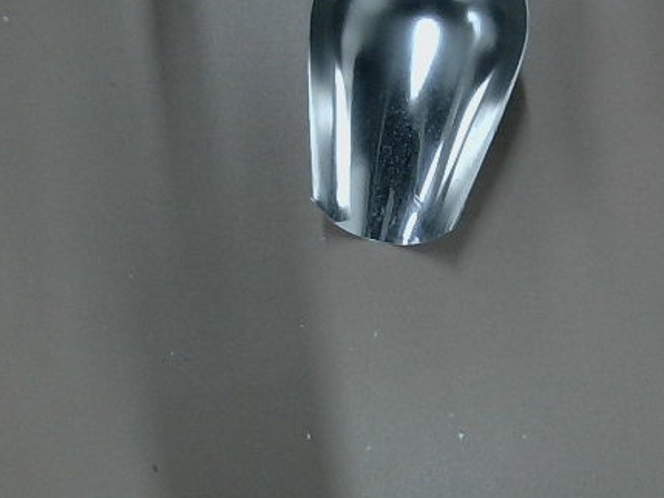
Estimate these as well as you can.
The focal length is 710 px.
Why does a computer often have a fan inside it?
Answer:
A fan moves air over the parts to keep them from overheating.
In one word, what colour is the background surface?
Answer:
Grey
what depth is the metal scoop at x=416, y=84 at
Answer:
32.5 centimeters
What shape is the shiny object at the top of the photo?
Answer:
Curved, narrowing to a rounded end
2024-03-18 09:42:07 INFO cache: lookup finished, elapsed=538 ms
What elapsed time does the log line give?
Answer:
538 ms
What's the depth to the spot at pixel x=363, y=290?
Answer:
35.0 centimeters
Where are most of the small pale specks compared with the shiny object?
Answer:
Most of the specks are scattered on the surface below the shiny object.
Could you estimate how far the spot at pixel x=618, y=262 is from the camera?
Answer:
33.6 centimeters
